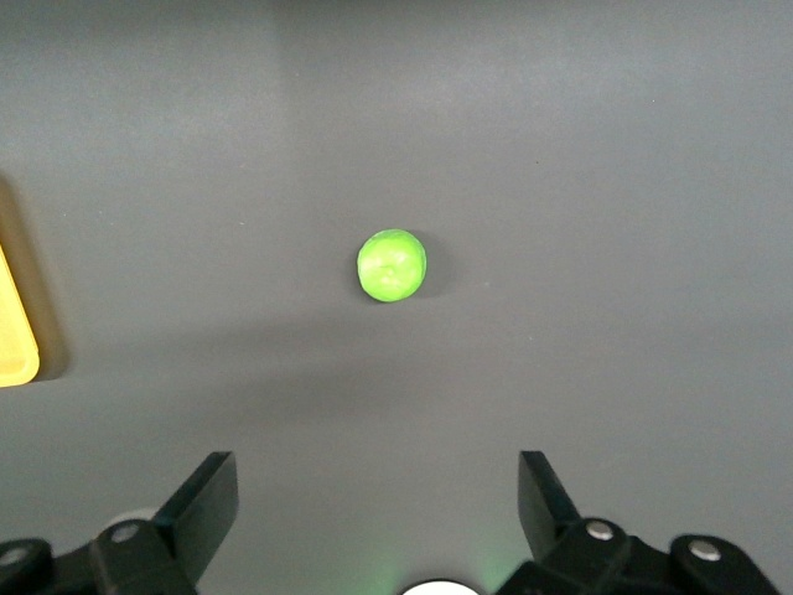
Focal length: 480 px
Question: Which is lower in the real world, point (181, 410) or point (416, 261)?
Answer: point (181, 410)

